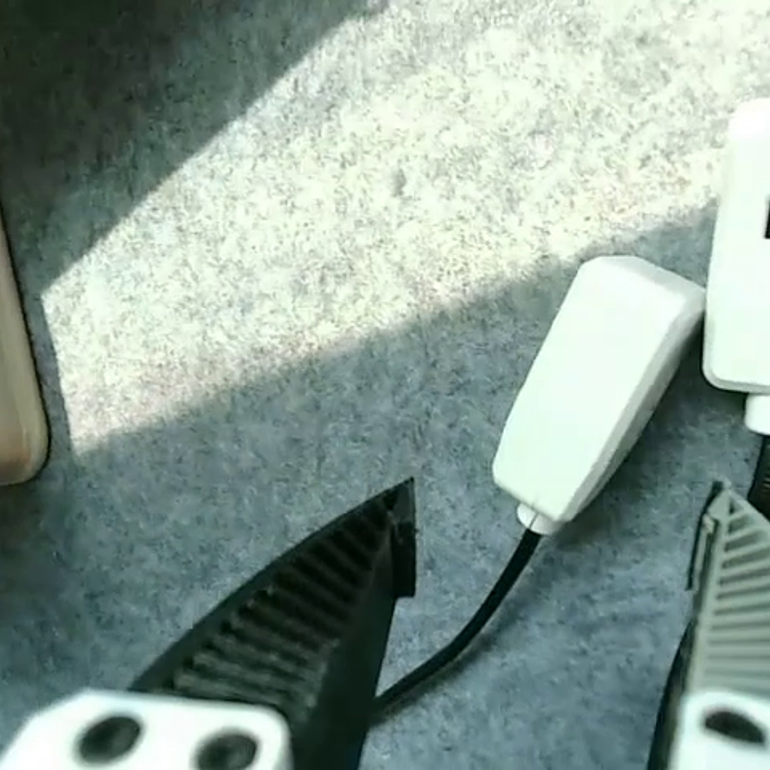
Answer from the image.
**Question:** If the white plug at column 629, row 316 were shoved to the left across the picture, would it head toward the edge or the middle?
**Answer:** the middle

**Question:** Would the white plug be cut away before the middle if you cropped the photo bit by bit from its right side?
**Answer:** yes

